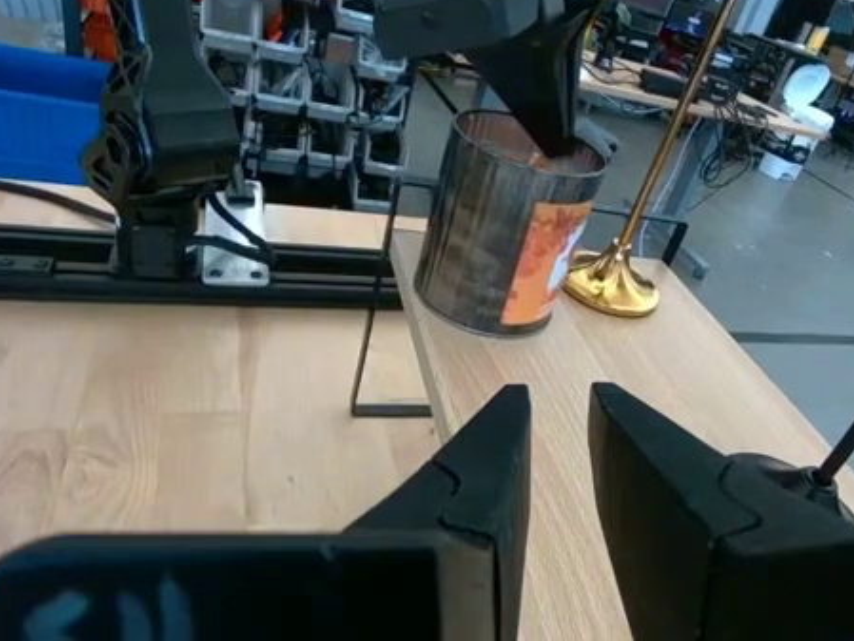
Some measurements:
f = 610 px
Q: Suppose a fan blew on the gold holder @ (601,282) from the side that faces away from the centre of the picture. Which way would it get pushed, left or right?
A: left
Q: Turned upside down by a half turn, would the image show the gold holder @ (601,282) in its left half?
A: yes
